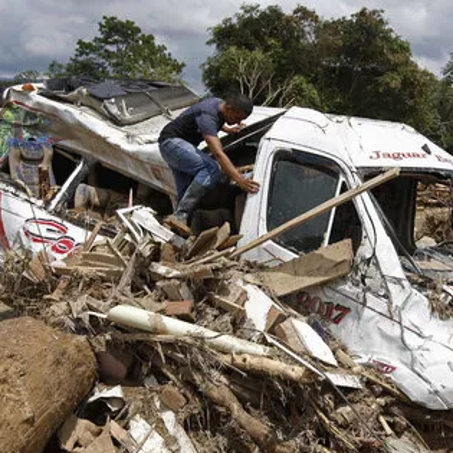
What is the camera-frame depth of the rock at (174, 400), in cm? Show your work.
Edges: (160, 387), (184, 408)
Actual size across the line of sight: about 21.7 cm
Apparent size = sqrt((184 - 160)^2 + (408 - 387)^2) = 32 px
Focal length: about 630 px
Depth = focal length * actual size / apparent size = 630 * 21.7 / 32 = 427.2 cm
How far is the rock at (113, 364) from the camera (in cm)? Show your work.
Edges: (109, 351), (109, 383)
Actual size across the line of sight: about 23.1 cm
Apparent size = 383 - 351 = 32 px
Depth = focal length * actual size / apparent size = 630 * 23.1 / 32 = 454.8 cm
